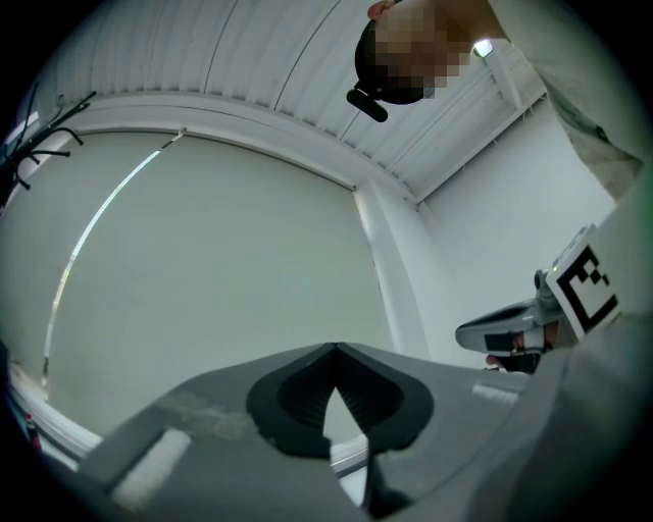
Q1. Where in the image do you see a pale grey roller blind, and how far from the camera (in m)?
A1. (215, 255), 0.56 m

